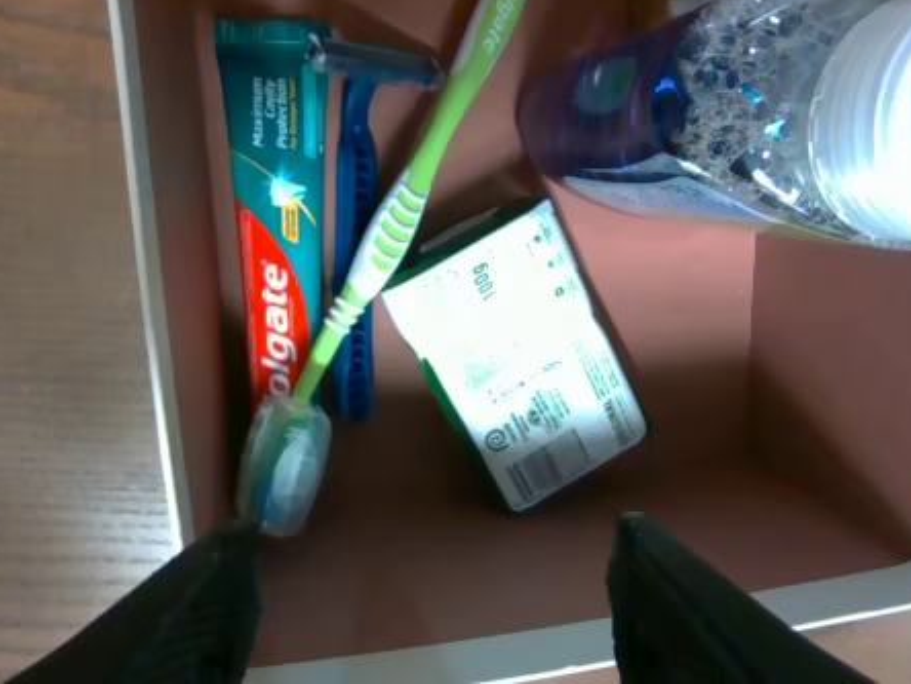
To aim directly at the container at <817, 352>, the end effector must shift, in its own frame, down.
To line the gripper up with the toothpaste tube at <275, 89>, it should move 41 mm to the left and 46 mm up.
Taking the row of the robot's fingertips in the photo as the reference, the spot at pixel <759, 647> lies below it.
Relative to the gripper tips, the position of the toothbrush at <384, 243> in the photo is higher.
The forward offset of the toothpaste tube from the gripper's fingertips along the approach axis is 130 mm.
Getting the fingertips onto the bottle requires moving 71 mm to the right, 55 mm up and 43 mm forward.
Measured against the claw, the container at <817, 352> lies right.
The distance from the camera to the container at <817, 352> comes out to 210 mm.
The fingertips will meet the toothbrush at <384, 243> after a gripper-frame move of 9 mm to the left, 9 mm up and 105 mm forward.
